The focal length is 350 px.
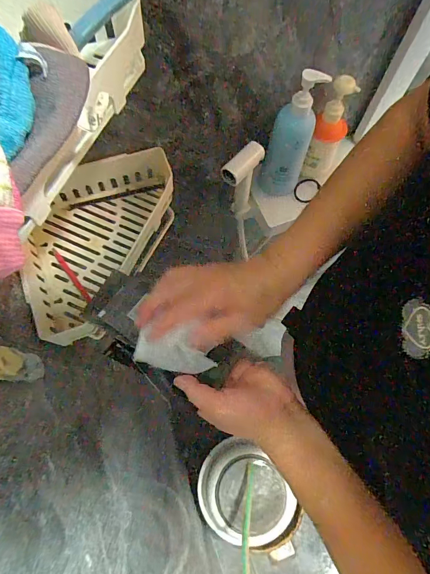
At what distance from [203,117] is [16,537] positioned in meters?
0.56

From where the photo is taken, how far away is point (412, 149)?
0.31 metres

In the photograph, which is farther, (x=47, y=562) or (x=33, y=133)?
(x=47, y=562)

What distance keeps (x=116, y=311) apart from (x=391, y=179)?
0.41 m

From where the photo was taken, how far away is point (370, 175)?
0.35 m

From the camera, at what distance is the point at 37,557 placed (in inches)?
11.68

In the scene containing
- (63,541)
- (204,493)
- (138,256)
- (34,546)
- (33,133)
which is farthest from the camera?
(204,493)

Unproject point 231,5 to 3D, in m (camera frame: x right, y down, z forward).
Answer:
(0.019, -0.335, 0.413)

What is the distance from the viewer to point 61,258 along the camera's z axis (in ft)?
1.82

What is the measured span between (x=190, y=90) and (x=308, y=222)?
282mm

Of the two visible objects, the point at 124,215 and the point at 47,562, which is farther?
the point at 124,215

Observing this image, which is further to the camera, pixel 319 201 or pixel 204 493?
pixel 204 493

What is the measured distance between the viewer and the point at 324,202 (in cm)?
37.6

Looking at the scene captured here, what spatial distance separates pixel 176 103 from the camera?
1.697ft

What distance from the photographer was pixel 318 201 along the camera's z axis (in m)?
0.38

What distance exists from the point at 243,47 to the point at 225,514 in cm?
129.1

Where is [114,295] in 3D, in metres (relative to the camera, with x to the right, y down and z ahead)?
(-0.157, 0.013, 0.544)

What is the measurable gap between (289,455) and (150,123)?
491 mm

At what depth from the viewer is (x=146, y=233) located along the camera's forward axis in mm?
571

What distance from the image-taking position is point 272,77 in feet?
1.76

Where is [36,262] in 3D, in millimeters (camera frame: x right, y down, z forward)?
(-279, -39, 542)

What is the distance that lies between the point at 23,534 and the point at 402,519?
1.027ft

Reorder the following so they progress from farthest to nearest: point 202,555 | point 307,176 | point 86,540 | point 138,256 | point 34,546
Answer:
point 202,555, point 307,176, point 138,256, point 86,540, point 34,546
